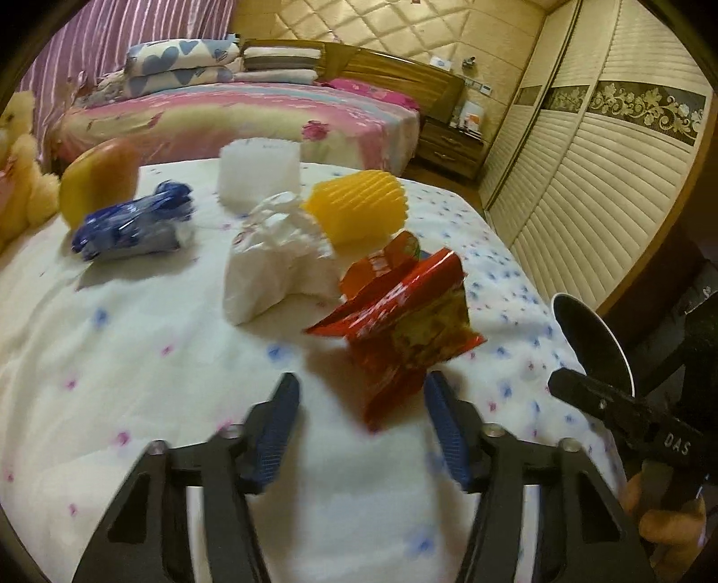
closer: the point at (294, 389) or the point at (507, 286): The point at (294, 389)
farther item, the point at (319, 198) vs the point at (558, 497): The point at (319, 198)
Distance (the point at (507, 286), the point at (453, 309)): 16.8 cm
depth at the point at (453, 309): 13.0 cm
